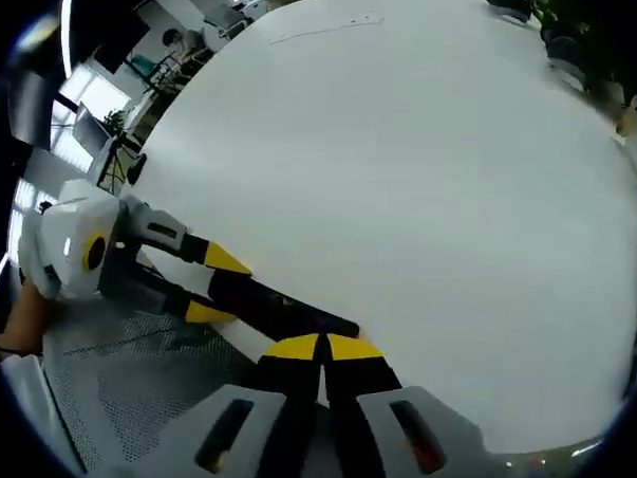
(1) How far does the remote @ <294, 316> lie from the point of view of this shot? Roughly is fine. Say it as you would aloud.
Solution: seventeen centimetres
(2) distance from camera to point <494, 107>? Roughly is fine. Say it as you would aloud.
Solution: fifteen centimetres
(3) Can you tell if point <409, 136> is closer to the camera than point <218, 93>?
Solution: yes
